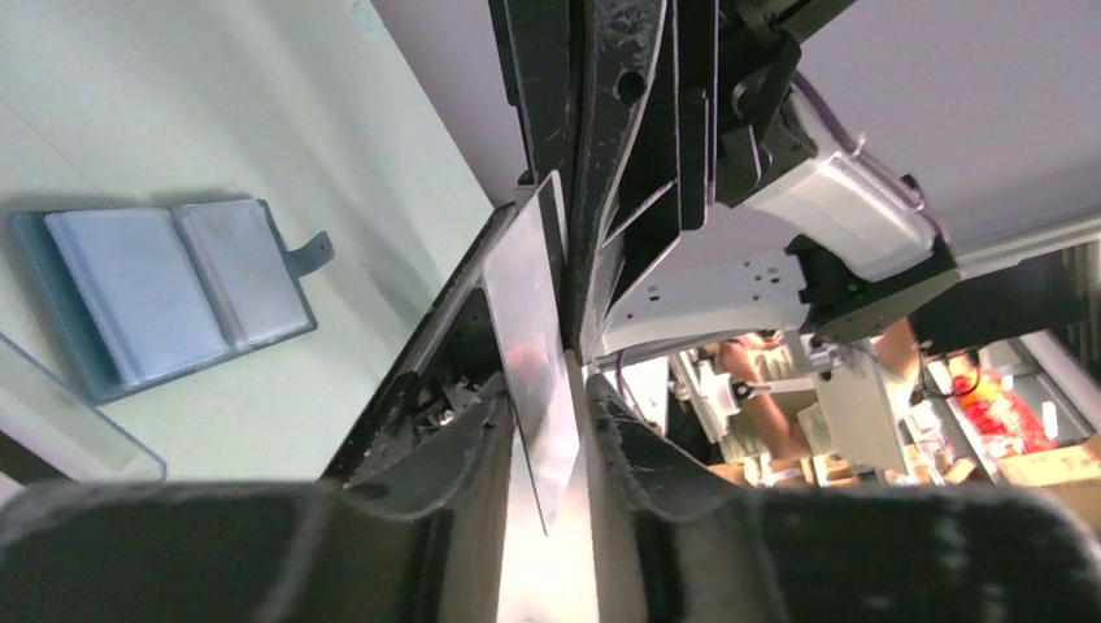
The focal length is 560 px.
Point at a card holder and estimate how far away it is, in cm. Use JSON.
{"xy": [170, 288], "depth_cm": 32.2}
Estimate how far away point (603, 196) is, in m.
0.159
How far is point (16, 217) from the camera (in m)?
0.272
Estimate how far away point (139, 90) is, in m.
0.358
